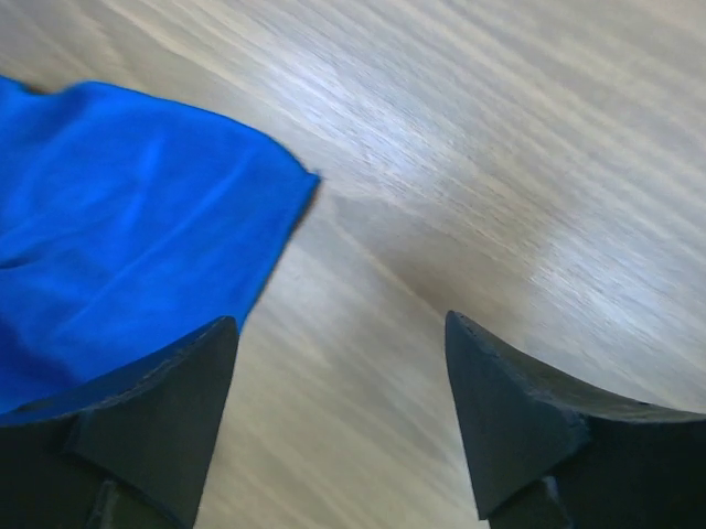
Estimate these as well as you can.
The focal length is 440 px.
Operator: am i right that the spot at pixel (455, 300) is further from camera than the blue towel at (120, 255)
(Y/N)
Robot: N
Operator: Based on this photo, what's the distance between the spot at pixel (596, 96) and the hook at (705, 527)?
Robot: I can't answer that: there isn't a hook in the photo.
Operator: Can you estimate how far the spot at pixel (28, 19) is from the spot at pixel (280, 321)?
Robot: 8.9 inches
Operator: Give the depth of the spot at pixel (592, 395) relative to the camera.
Robot: 3.1 inches
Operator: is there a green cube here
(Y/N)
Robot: N
